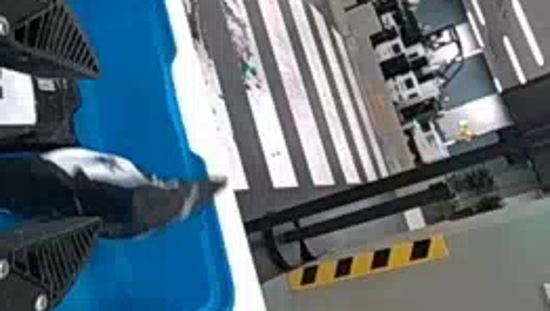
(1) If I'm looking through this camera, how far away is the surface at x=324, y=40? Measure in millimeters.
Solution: Roughly 5352 mm
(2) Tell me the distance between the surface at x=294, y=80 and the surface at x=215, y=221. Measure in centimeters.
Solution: Roughly 344.2 cm
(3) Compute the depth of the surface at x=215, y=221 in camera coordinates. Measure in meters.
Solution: Roughly 0.321 m
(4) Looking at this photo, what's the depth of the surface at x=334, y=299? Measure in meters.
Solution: Roughly 2.277 m
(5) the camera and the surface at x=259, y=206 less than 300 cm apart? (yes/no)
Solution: Yes
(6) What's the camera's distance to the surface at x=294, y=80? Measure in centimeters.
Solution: Roughly 369.6 cm
